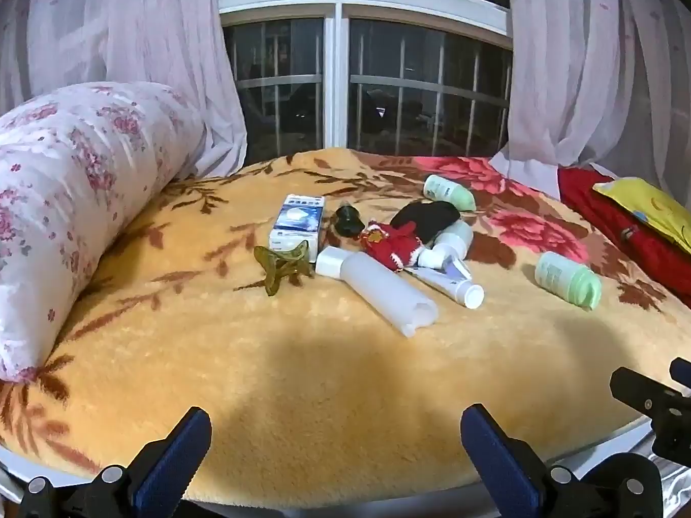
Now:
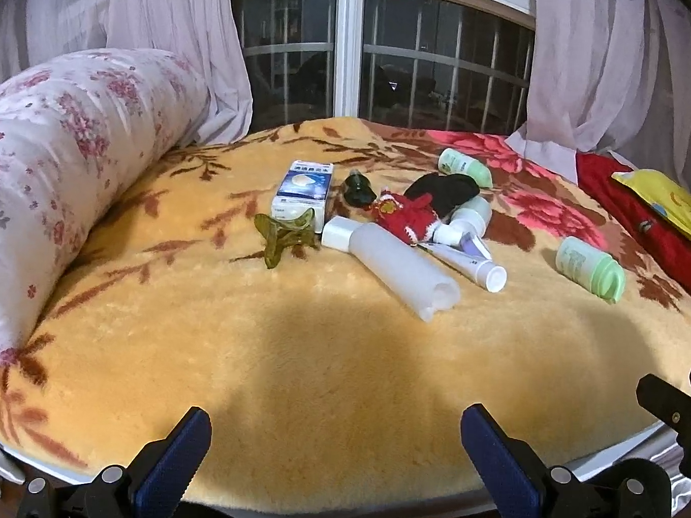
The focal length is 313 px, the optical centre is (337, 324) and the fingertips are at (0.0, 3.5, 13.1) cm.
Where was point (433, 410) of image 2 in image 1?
[417, 414]
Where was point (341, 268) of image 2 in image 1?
[333, 294]
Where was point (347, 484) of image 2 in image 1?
[344, 479]
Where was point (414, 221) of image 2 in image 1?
[399, 248]
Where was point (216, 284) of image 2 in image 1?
[223, 311]
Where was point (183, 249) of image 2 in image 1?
[189, 279]
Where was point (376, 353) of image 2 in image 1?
[366, 367]
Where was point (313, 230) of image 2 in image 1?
[308, 260]
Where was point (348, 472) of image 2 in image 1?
[345, 468]
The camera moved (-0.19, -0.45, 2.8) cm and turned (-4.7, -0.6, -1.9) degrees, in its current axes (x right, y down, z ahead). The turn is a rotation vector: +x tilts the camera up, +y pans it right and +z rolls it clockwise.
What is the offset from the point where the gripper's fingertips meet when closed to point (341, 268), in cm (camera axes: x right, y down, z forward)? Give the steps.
In image 1: (333, 294)
Lens distortion: small
Without the rotation = (333, 294) rotated by (4.7, 0.6, 1.9) degrees = (338, 268)
Parallax in x = 338 − 341 = -3 px, too small to triangulate
Estimated depth ≈ 24.5 cm
Right of the camera = (x − centre x) × depth / focal length = (341 − 337) × 24.5 / 313 = 0.3 cm
Down from the camera = (y − centre y) × depth / focal length = (268 − 324) × 24.5 / 313 = -4.4 cm
From the fingertips = (right, down, depth) − fingertips = (0.3, -4.4, 24.5) − (0.0, 3.5, 13.1) = (0.3, -7.9, 11.4) cm
Is that point where the fingertips would close? no
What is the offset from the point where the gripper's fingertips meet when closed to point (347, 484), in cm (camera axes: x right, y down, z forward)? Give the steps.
In image 1: (344, 479)
Lens distortion: large, but it mostly cancels out here
Without the rotation = (344, 479) rotated by (4.7, 0.6, 1.9) degrees = (342, 448)
Parallax in y = 448 − 484 = -36 px
Pixels from centre = 448 − 324 = 124 px
Depth = (focal length × move down − pixels from centre × move ahead) / parallax = (313 × (-0.45) − 124 × 2.8) / (-36) = (-140.85 − 347.2) / (-36) = -488.05 / (-36) = 13.6 cm
Right of the camera ≈ 0.5 cm
Down from the camera ≈ 7.7 cm
From the fingertips = (right, down, depth) − fingertips = (0.5, 7.7, 13.6) − (0.0, 3.5, 13.1) = (0.5, 4.2, 0.5) cm
Is that point where the fingertips would close? no
